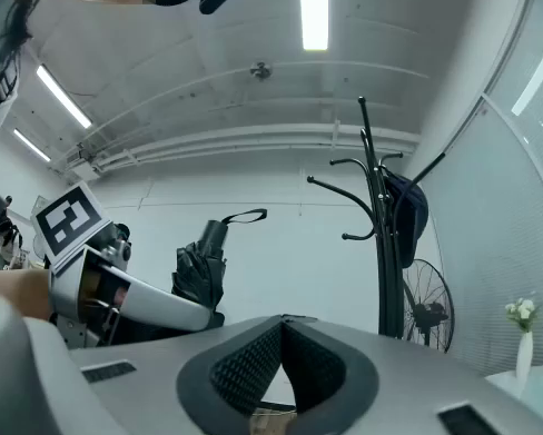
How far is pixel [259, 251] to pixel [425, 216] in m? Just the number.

1.5

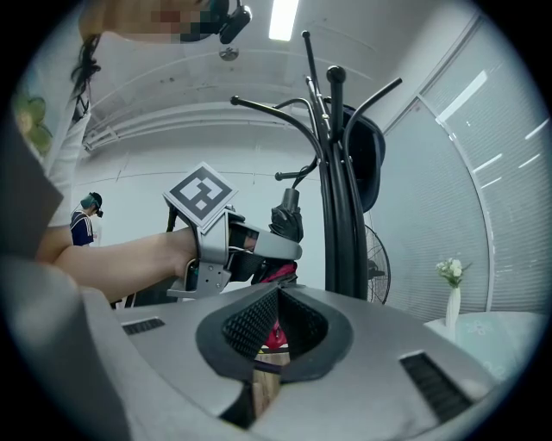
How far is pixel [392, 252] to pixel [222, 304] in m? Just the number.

1.6

